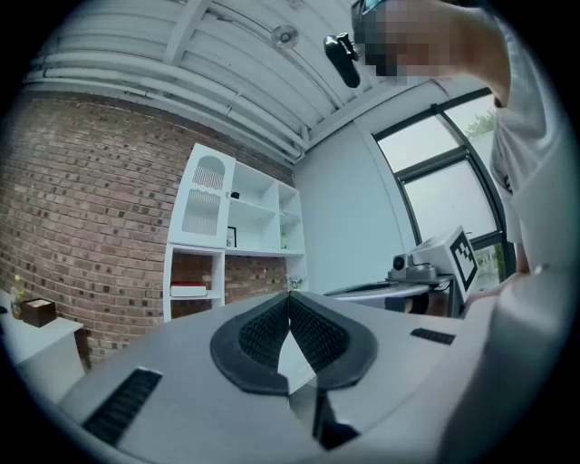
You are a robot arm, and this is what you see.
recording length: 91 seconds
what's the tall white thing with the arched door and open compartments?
it's a cabinet with shelves.
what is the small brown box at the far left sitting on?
on a white surface
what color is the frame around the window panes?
the window frame is black.
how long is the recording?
the recording is 91 seconds long.
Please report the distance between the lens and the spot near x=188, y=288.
Roughly 51.1 centimetres.
